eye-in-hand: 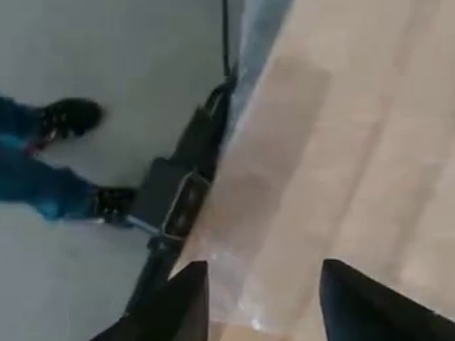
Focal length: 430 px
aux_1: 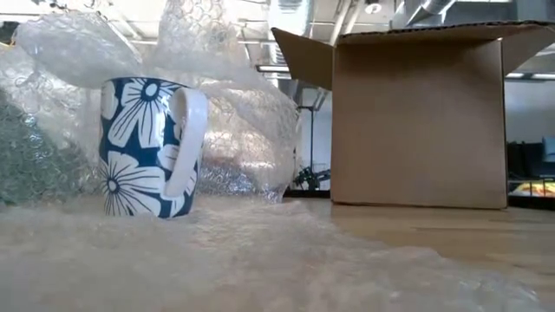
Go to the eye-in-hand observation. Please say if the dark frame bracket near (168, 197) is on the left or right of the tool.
Left
